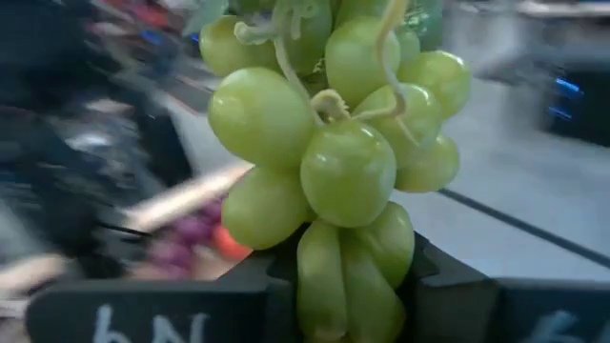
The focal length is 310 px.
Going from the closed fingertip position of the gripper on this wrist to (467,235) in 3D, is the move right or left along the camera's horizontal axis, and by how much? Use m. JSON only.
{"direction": "right", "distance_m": 0.755}

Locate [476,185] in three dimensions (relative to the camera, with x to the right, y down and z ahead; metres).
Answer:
(0.978, 0.081, 1.702)

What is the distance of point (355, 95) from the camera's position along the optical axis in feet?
0.253

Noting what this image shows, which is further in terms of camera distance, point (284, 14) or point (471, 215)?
point (471, 215)

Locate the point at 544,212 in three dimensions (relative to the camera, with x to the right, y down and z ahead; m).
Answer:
(1.172, 0.204, 1.454)

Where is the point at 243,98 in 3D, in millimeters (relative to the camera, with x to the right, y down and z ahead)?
(-13, -16, 66)

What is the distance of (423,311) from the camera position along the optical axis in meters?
0.061

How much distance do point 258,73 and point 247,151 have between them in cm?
1.8

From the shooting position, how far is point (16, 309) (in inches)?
19.87

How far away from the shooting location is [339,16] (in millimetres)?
82

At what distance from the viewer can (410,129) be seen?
0.071 meters

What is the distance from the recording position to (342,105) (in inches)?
2.91

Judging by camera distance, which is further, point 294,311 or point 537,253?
point 537,253

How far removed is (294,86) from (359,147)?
0.023 m

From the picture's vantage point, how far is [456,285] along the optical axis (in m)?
0.052

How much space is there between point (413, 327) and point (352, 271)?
1.8 centimetres

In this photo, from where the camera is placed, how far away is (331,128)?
0.221ft

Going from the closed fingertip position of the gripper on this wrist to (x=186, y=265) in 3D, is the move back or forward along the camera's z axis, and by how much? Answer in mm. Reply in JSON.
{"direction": "forward", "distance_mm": 397}

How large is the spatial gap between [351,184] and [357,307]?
0.089 feet

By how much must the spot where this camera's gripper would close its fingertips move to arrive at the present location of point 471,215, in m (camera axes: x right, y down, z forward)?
(0.833, 0.206, 1.400)

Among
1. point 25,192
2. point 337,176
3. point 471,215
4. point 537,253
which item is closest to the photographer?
point 337,176

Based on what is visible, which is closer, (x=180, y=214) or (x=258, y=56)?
(x=258, y=56)

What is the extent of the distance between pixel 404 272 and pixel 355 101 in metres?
0.043

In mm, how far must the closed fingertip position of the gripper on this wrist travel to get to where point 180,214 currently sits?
647

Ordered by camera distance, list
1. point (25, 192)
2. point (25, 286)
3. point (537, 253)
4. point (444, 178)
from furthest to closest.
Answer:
1. point (537, 253)
2. point (25, 286)
3. point (25, 192)
4. point (444, 178)

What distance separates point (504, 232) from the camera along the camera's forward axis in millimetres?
1388

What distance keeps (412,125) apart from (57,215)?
0.609m
